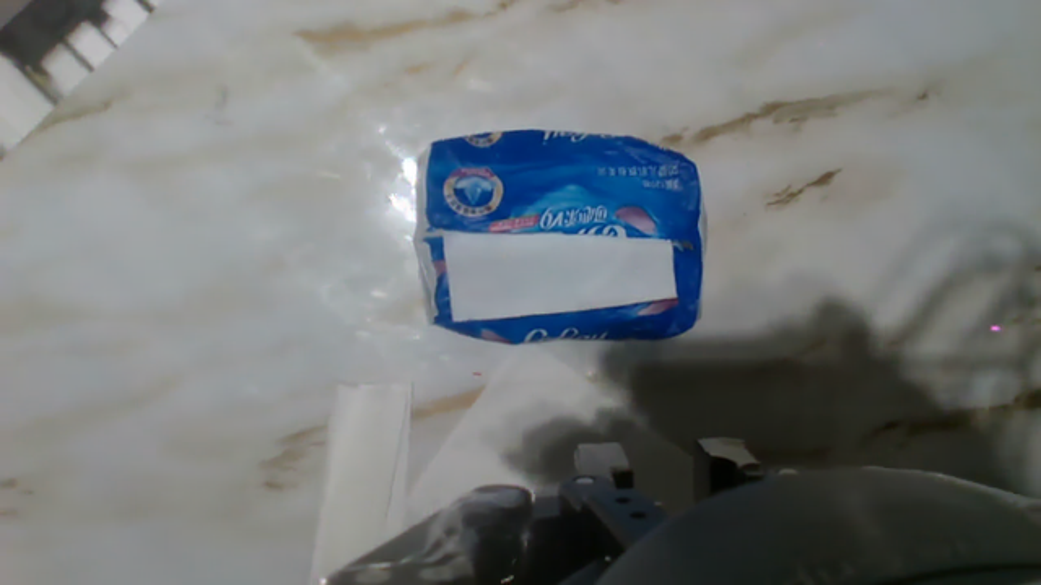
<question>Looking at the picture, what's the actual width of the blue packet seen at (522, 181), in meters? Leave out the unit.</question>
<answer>0.148</answer>
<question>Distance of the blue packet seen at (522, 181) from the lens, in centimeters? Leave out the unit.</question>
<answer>37.5</answer>
